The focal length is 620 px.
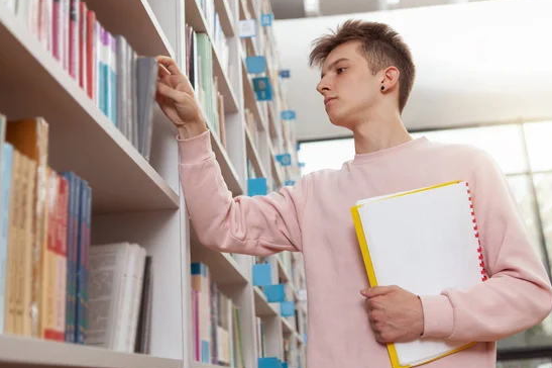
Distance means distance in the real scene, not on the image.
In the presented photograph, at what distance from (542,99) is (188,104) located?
651 cm

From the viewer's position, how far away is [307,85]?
6.21m

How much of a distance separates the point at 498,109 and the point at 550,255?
1.79 metres

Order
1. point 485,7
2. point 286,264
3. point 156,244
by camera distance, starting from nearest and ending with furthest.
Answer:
point 156,244 < point 286,264 < point 485,7

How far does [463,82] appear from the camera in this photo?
6.38m

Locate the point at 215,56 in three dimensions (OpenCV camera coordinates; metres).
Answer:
(-0.20, -0.43, 2.09)

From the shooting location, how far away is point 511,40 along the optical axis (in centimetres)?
561

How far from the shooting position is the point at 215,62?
83.3 inches

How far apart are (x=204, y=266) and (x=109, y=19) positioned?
770 mm

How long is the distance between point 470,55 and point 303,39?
5.35 feet

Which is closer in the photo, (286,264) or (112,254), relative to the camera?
(112,254)

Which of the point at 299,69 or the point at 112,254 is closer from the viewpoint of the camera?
the point at 112,254

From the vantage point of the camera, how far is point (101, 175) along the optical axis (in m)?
1.16

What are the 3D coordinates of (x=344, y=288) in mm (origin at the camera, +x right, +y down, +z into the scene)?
(146, 222, 1323)

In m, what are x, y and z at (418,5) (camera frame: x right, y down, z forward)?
(1.32, -1.66, 5.78)

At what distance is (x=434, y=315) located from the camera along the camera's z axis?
3.85 feet

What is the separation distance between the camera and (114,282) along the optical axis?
43.4 inches

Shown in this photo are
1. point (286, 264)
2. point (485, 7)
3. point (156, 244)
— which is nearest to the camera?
point (156, 244)

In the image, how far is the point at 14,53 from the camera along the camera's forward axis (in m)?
0.72

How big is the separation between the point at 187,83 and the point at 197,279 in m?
0.61

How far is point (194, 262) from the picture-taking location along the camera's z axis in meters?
1.84

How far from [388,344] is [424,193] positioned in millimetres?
317
